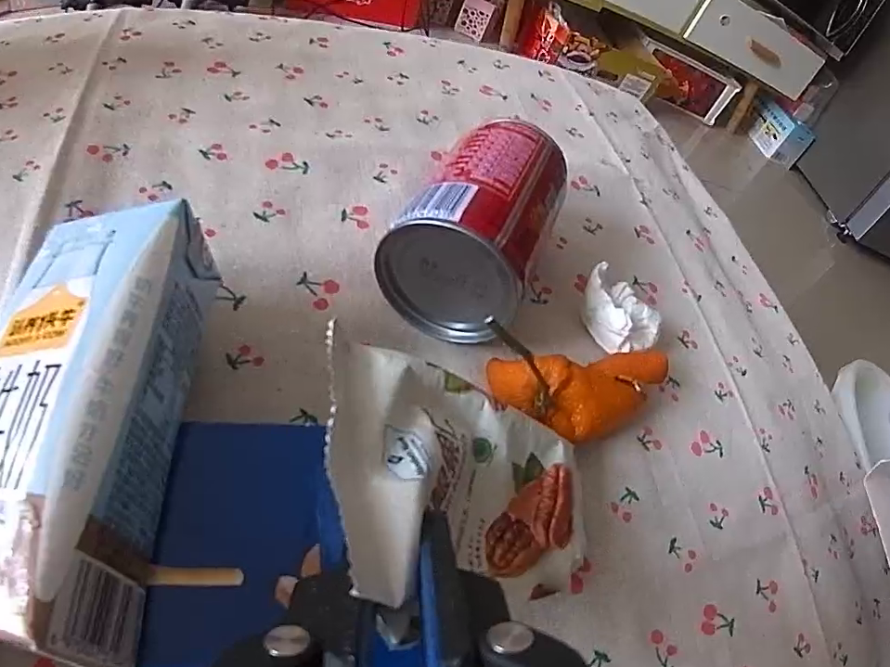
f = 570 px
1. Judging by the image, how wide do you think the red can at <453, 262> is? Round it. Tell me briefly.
Approximately 2 inches.
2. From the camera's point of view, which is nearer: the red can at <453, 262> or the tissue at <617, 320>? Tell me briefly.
It looks like the red can is nearer.
